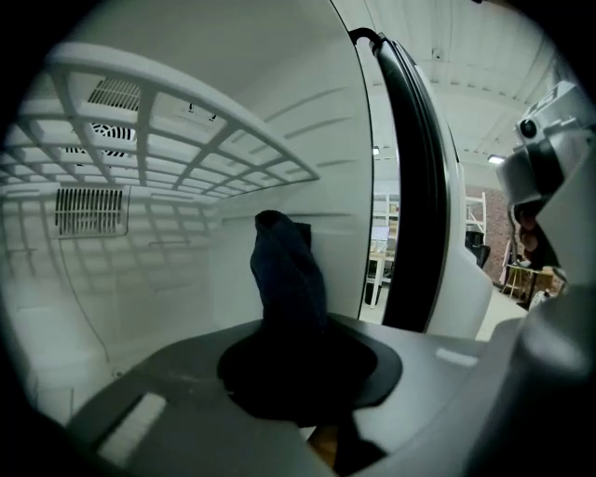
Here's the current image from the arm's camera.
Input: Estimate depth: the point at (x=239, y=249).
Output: approx. 0.16 m
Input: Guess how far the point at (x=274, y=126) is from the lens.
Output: approx. 0.13 m
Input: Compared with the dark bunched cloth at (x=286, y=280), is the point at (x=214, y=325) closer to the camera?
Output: no
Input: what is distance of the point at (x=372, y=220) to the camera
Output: approx. 0.09 m
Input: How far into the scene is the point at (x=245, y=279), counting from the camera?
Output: approx. 0.15 m
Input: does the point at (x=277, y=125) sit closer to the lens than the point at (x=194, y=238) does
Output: yes
